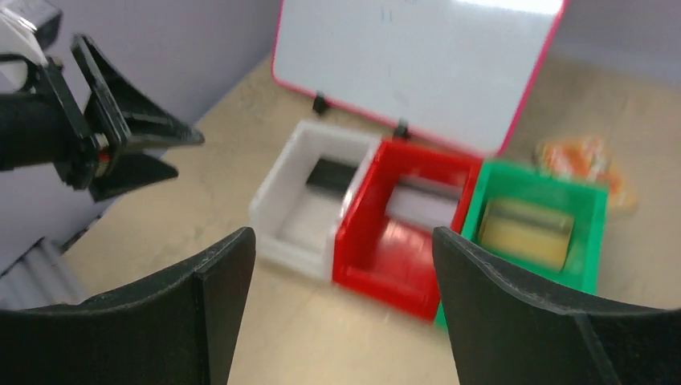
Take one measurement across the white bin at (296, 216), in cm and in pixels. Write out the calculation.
Physical size ≈ 19.1 cm
Edges: (282, 265), (331, 126)
Apparent size = √((331 - 282)² + (265 - 126)²) = 147 px
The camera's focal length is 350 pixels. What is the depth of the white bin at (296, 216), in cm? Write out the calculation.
Depth = focal length × physical size / apparent size = 350 × 19.1 / 147 = 45.5 cm
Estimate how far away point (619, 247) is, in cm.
37.4
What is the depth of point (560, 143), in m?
0.440
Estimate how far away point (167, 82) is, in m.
0.600
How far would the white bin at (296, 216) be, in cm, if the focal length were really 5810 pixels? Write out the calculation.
Depth = focal length × physical size / apparent size = 5810 × 19.1 / 147 = 754.9 cm
